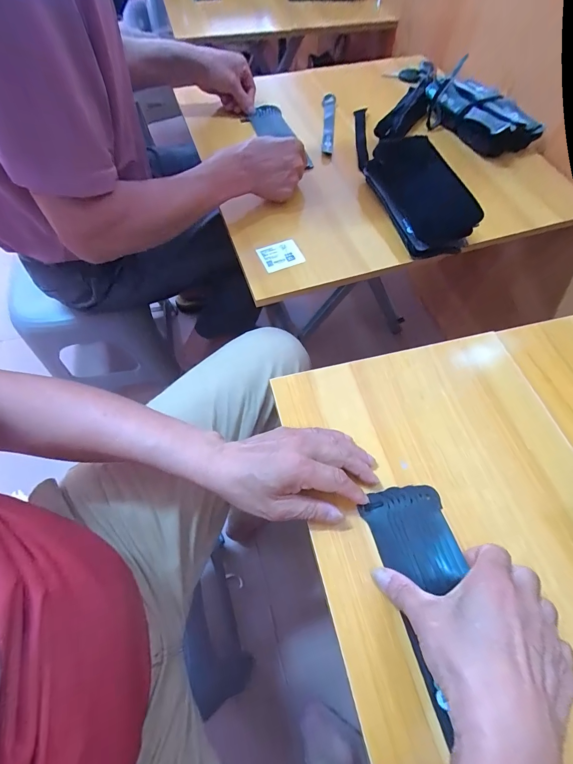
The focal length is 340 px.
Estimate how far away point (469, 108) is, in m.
0.613
